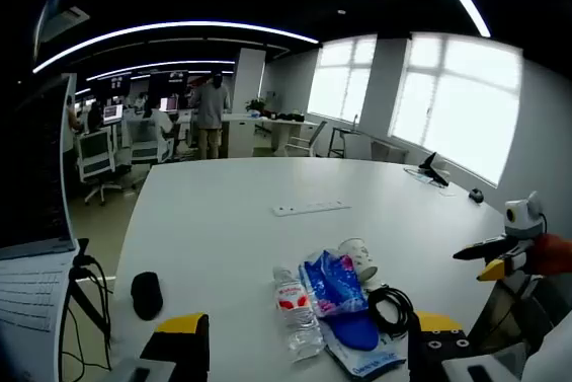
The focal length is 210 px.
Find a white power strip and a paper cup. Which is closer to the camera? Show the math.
White power strip: at (281, 211), depth ≈ 65.3 cm
Paper cup: at (354, 247), depth ≈ 44.9 cm
Depths: 44.9 < 65.3
Closer to the camera: paper cup
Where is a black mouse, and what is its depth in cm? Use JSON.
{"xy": [145, 288], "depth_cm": 28.8}
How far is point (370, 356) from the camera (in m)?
0.287
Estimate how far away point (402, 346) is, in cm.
31.3
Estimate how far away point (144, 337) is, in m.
0.231
